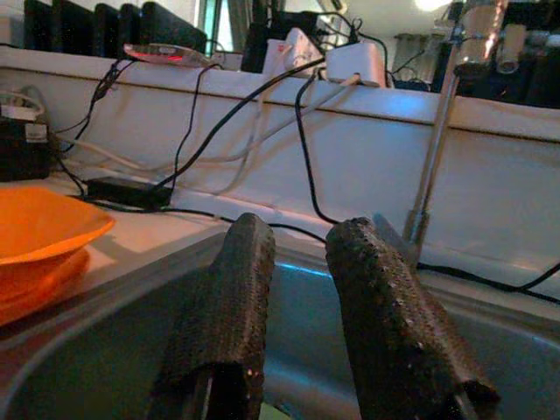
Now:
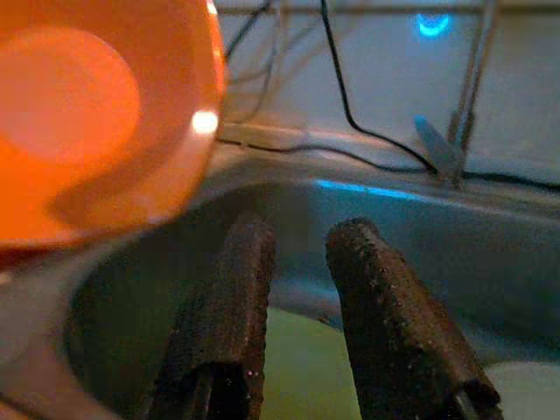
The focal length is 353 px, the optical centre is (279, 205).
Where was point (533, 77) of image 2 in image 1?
[477, 187]
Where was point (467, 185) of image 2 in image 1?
[421, 276]
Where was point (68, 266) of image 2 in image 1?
[22, 351]
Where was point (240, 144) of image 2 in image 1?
[213, 216]
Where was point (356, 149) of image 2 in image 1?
[322, 232]
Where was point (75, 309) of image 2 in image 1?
[20, 401]
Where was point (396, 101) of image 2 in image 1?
[360, 194]
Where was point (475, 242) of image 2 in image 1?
hidden
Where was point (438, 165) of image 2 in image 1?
hidden
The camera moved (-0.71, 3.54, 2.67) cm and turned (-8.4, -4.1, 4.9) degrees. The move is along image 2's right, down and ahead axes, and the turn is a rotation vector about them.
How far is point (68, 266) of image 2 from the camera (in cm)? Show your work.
In image 1: (22, 351)
Lens distortion: small
Corrected for the turn = (22, 351) rotated by (8.4, 4.1, -4.9) degrees = (80, 307)
Parallax in y = 307 − 266 = 41 px
Pixels from centre = 307 − 205 = 102 px
Depth = (focal length × move down − pixels from centre × move ahead) / parallax = (353 × 3.54 − 102 × 2.67) / 41 = (1249.62 − 272.34) / 41 = 977.28 / 41 = 23.8 cm
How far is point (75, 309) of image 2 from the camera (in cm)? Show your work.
In image 1: (20, 401)
Lens distortion: small
Corrected for the turn = (20, 401) rotated by (8.4, 4.1, -4.9) degrees = (86, 349)
Parallax in y = 349 − 309 = 40 px
Pixels from centre = 349 − 205 = 144 px
Depth = (focal length × move down − pixels from centre × move ahead) / parallax = (353 × 3.54 − 144 × 2.67) / 40 = (1249.62 − 384.48) / 40 = 865.14 / 40 = 21.6 cm
